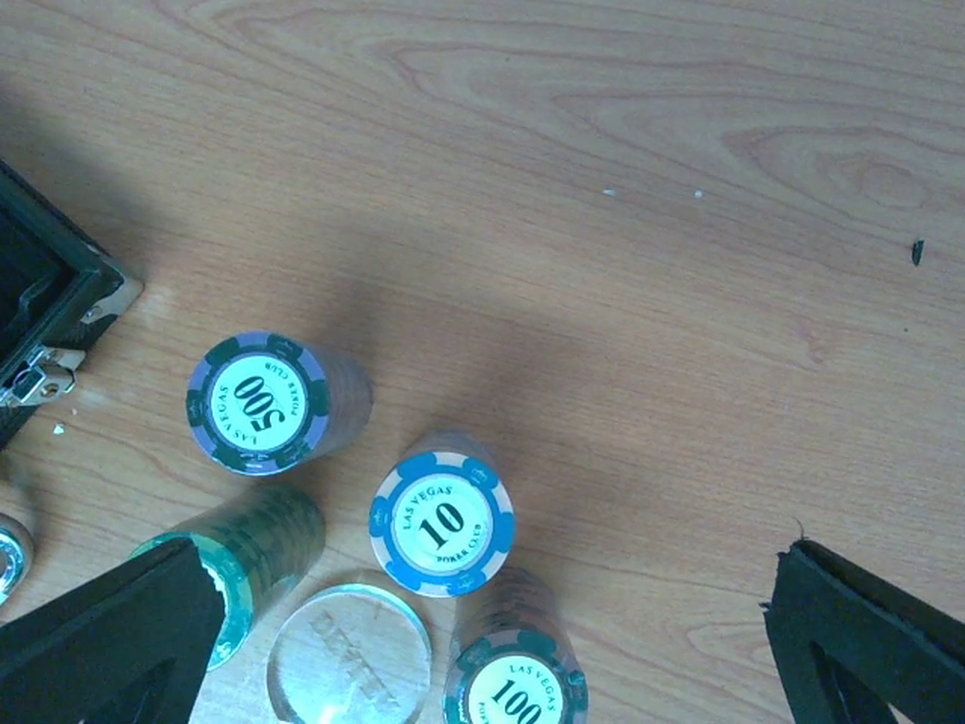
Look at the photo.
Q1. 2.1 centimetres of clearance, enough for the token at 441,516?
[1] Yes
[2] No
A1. [2] No

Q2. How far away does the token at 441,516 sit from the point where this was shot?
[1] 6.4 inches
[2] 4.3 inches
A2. [1] 6.4 inches

